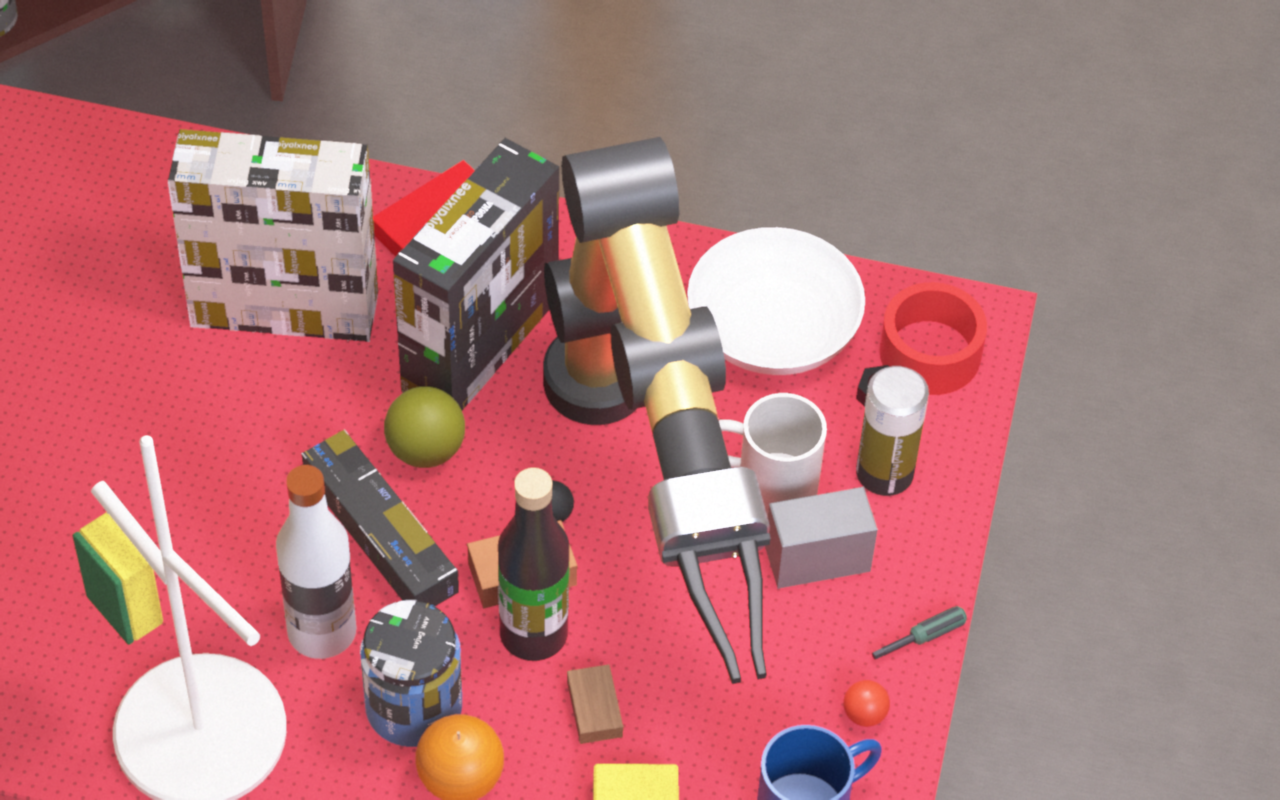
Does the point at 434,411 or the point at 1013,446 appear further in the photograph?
the point at 1013,446

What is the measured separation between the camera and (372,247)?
2.757 m

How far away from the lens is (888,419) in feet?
8.576

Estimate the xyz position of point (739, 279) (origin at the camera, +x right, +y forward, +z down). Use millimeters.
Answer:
(94, 2838, -114)

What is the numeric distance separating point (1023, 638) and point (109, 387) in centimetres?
112.2

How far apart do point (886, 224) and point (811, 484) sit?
3.510 feet

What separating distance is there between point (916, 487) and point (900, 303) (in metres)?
0.179

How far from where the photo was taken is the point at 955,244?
3.674 meters

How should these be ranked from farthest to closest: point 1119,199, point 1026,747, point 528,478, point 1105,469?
1. point 1119,199
2. point 1105,469
3. point 1026,747
4. point 528,478

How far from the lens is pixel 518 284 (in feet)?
8.941

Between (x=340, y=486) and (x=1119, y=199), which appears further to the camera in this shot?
(x=1119, y=199)

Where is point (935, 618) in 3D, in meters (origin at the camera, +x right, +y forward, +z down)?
(0.257, 2.619, 0.190)

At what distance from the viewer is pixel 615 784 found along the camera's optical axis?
8.217 ft

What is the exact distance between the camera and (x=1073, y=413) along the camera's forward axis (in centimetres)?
353.1

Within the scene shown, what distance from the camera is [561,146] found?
3.748m

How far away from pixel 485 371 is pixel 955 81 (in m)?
1.259

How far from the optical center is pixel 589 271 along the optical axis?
256.0 centimetres
